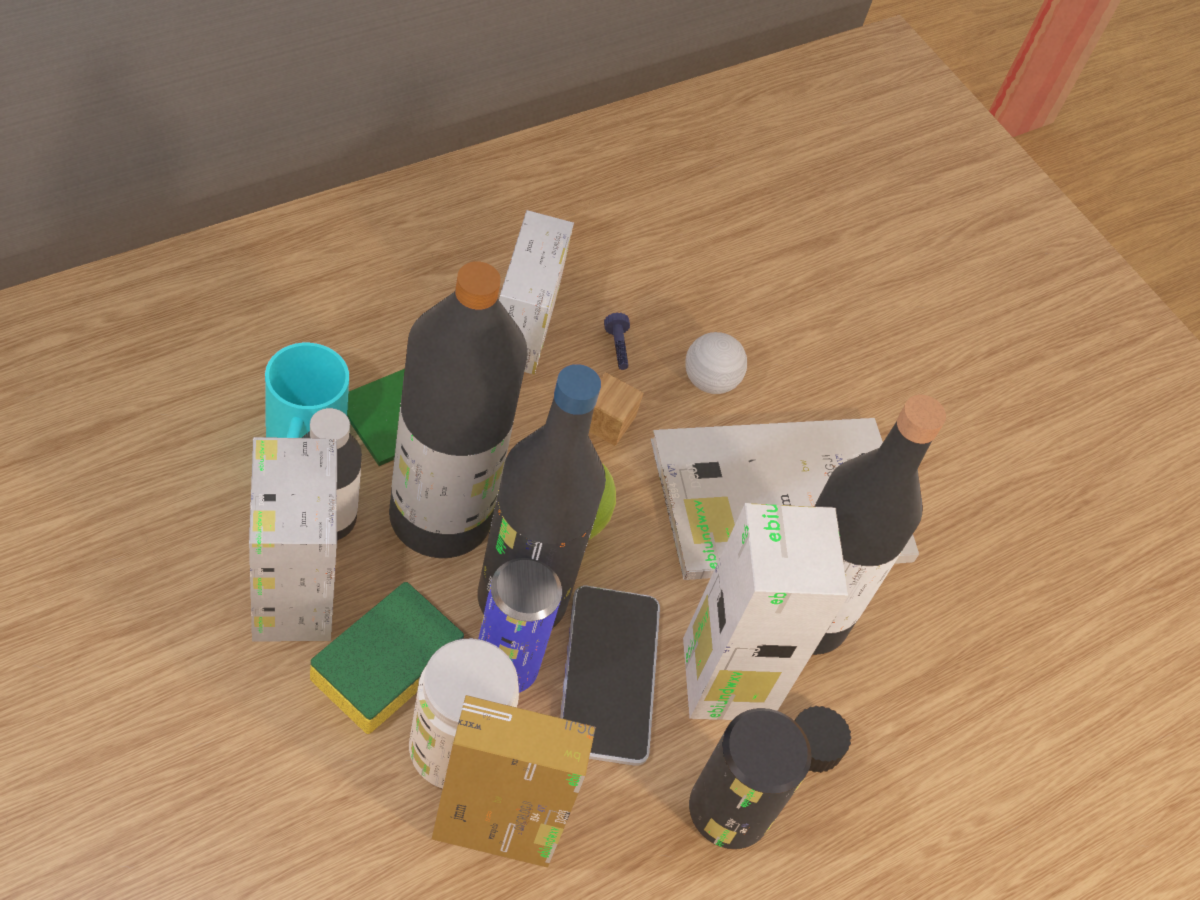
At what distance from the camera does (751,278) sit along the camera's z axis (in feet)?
5.087

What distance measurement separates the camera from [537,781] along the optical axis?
1.059 m

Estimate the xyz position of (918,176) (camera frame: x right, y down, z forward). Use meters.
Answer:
(0.338, -0.290, 1.672)

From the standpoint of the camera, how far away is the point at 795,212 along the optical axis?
1612 millimetres

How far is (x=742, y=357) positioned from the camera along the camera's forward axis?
4.690ft

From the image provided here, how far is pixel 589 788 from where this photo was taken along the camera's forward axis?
4.016 feet

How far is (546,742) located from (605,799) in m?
0.195

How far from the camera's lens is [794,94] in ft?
5.615

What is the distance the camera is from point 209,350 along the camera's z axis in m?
1.394

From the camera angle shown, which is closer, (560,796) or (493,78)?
(560,796)

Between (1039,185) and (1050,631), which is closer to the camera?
(1050,631)

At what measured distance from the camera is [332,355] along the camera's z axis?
1302 millimetres

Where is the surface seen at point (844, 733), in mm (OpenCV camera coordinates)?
(196, 227, 1262)

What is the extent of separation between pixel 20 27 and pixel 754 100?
76.8cm

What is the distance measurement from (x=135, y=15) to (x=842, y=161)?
0.737 m

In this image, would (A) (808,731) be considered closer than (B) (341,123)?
Yes

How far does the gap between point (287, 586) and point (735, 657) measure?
0.339 meters
